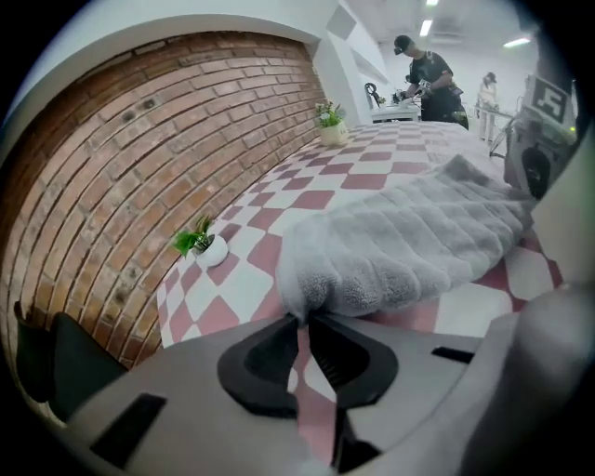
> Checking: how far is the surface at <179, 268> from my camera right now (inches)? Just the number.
13
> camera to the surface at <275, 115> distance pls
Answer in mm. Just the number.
527
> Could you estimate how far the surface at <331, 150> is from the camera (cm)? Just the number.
47
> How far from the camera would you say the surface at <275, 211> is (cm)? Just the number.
30
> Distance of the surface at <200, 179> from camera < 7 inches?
No
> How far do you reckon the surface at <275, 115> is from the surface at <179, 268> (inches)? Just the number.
29
